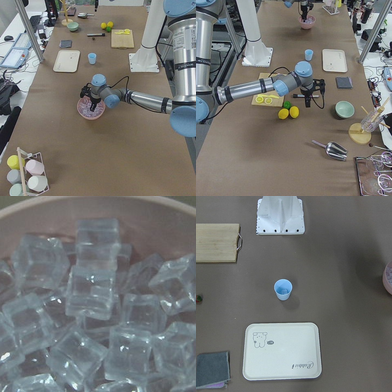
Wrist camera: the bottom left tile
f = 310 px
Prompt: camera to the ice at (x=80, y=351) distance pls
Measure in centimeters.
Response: 16.5

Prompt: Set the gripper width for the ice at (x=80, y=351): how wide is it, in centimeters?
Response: 2.6

